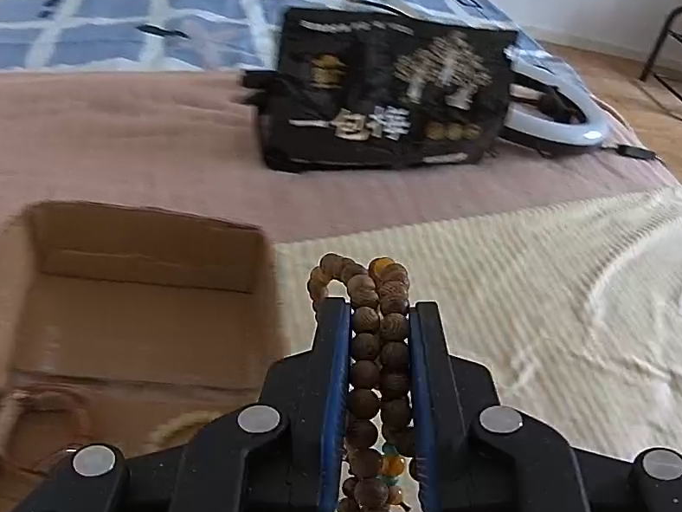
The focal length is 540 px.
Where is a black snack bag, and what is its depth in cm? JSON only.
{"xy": [366, 86], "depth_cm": 46.0}
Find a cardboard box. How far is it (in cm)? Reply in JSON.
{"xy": [150, 313], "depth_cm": 31.2}
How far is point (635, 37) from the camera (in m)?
2.159
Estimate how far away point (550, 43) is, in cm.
205.7
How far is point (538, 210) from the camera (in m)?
0.506
